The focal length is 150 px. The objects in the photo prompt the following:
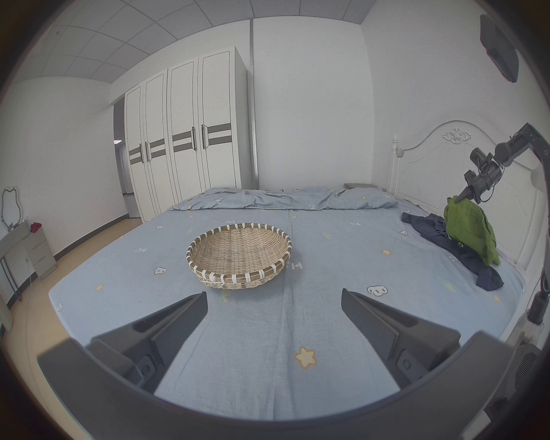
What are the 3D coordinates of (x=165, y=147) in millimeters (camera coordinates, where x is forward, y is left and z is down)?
(1291, 1187, -789)

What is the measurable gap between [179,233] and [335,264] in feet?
2.205

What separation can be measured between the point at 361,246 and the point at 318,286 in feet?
0.853

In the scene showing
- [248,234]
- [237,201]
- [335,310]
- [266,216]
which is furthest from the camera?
[237,201]

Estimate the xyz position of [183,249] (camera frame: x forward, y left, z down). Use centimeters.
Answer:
(50.2, 34.6, 10.9)

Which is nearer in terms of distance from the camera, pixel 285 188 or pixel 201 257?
pixel 201 257

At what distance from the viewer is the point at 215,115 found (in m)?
1.166

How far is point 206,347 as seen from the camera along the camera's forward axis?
0.638ft

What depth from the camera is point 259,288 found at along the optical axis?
1.092ft

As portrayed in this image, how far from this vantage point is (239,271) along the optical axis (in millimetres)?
397

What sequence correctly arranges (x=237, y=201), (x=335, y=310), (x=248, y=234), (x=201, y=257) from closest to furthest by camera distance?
1. (x=335, y=310)
2. (x=201, y=257)
3. (x=248, y=234)
4. (x=237, y=201)

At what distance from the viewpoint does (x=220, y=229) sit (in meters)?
0.484

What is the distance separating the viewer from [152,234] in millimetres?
623

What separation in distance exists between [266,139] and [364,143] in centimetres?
126.7

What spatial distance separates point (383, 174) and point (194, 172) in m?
2.108

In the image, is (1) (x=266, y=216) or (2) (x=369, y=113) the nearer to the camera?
(1) (x=266, y=216)

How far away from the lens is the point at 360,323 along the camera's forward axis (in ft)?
0.216

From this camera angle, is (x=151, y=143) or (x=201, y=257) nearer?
(x=201, y=257)

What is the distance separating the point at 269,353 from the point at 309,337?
0.075m

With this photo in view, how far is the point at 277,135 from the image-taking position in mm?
1672

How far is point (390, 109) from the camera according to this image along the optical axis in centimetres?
107.9

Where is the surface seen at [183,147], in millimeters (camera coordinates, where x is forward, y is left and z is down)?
(1292, 939, -748)

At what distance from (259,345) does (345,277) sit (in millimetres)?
263
